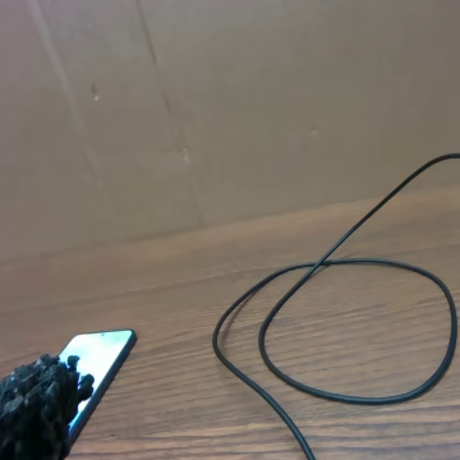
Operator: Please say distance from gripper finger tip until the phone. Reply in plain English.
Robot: That's about 38.0 centimetres.
